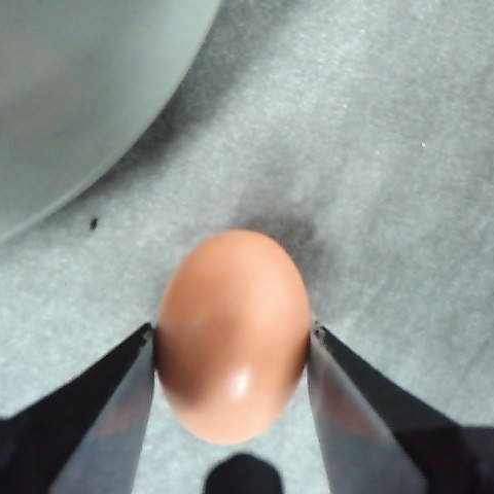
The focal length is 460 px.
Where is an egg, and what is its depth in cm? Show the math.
Location: (235, 319)
Opposite edges: (216, 443), (248, 230)
Size in pixels = √((248 - 216)² + (443 - 230)²) = 215 px
Real size ≈ 5.8 cm
Depth = focal length × real size / size in pixels = 460 × 5.8 / 215 = 12.4 cm
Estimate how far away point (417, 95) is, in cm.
15.1
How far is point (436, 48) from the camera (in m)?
0.151
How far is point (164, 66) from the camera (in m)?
0.117
